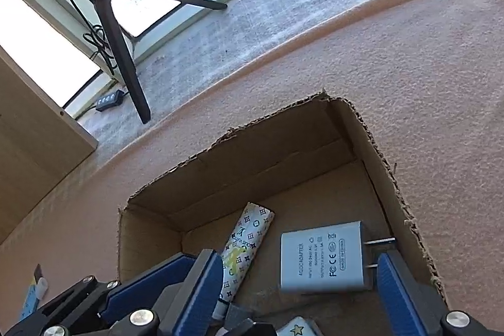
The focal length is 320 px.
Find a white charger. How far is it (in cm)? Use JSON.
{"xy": [318, 258], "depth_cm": 16.2}
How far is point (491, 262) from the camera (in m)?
0.15
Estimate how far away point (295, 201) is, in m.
0.21
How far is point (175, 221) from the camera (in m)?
0.23
